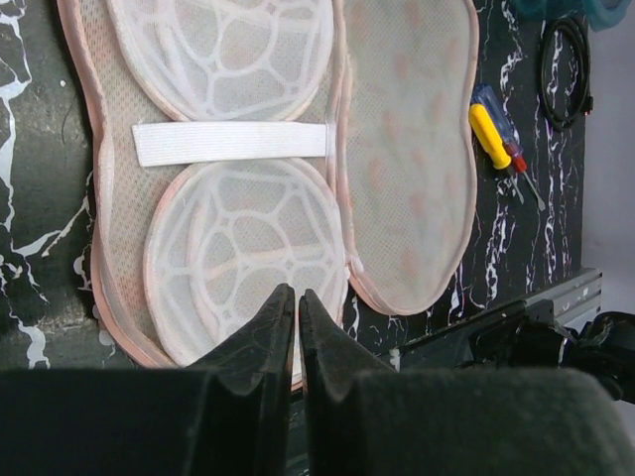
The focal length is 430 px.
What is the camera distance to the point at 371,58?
1.142ft

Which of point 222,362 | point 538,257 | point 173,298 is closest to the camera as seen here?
point 222,362

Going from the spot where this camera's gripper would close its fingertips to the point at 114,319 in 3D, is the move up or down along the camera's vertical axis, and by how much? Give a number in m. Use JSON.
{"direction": "down", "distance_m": 0.021}

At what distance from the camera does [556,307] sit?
62.1 centimetres

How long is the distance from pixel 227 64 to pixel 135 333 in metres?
0.17

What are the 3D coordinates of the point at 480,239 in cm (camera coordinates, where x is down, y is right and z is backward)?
(0.2, 17.9, -47.6)

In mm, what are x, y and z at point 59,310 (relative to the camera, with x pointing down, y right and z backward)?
(37, -133, -214)

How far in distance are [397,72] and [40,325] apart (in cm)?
32.0

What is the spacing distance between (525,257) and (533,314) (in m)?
0.08

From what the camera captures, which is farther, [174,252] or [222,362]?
[174,252]

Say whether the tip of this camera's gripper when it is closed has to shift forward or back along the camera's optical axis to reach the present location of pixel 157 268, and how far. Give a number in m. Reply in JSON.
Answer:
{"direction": "forward", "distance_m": 0.072}

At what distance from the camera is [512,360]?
0.51 meters

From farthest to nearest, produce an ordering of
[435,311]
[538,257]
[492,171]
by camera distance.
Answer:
1. [538,257]
2. [492,171]
3. [435,311]

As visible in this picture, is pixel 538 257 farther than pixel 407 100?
Yes

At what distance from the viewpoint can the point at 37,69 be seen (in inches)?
7.93

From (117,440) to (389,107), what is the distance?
364 millimetres

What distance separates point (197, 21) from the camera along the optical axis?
0.820 ft

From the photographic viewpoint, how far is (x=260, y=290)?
0.939 feet

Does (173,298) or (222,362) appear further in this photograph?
(173,298)

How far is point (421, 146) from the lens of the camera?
1.284ft

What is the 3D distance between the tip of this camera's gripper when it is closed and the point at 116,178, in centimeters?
12.5

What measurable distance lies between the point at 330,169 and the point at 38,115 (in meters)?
0.18

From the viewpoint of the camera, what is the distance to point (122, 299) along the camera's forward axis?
20.6cm

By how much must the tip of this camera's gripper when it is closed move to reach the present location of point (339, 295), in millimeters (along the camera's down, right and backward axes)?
(22, 24, -160)

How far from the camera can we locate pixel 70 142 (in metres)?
0.21

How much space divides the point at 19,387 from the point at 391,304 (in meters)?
0.34

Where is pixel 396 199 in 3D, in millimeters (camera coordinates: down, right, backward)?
(-33, 67, -371)
